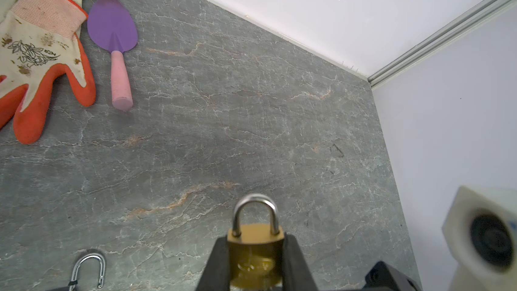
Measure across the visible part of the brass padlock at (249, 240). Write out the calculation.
Actual span ≈ 2.3 cm
Opposite edges: (227, 239), (282, 243)
Apparent span = √((282 − 227)² + (243 − 239)²) = 55 px
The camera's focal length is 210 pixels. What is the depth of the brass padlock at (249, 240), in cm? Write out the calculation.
Depth = focal length × actual span ÷ apparent span = 210 × 2.3 ÷ 55 = 8.8 cm
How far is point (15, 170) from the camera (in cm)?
24.4
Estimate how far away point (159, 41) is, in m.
0.397
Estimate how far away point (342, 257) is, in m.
0.421
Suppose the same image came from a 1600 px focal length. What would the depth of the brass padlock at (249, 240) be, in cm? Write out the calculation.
Depth = focal length × actual span ÷ apparent span = 1600 × 2.3 ÷ 55 = 66.9 cm
